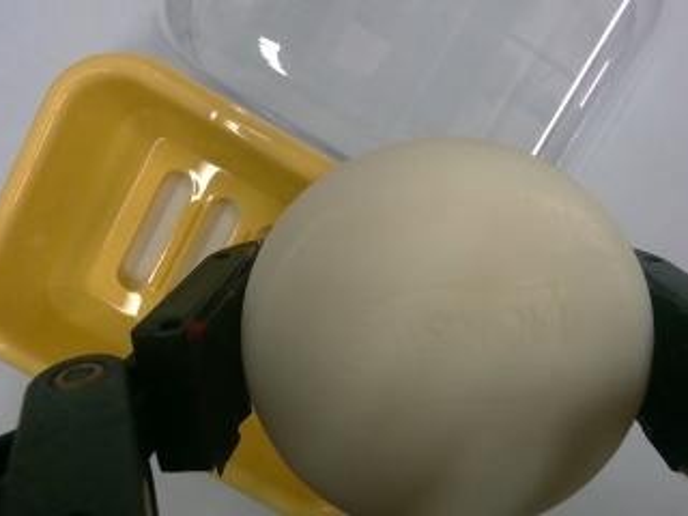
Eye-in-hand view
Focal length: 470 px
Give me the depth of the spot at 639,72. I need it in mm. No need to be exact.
Around 142 mm
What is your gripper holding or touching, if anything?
A rounded cream object, likely soap
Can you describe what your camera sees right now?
A rounded cream-colored object fills much of the view, between the dark jaws of my gripper. Behind it are a yellow dish with slots in its base and a clear plastic container or lid, both on a pale surface.
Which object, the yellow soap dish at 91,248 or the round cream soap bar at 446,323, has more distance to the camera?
The yellow soap dish
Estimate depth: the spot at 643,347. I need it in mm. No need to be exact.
Around 70 mm
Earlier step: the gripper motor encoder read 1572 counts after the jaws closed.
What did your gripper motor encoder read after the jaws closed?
1572 counts
